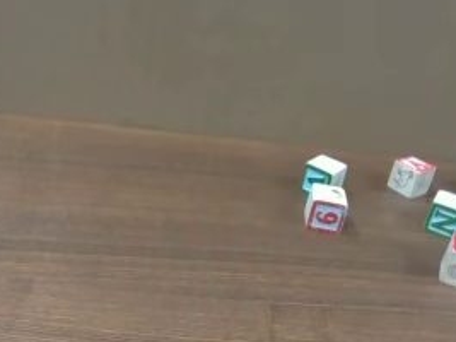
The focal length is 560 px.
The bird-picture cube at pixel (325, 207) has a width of 3 centimeters.
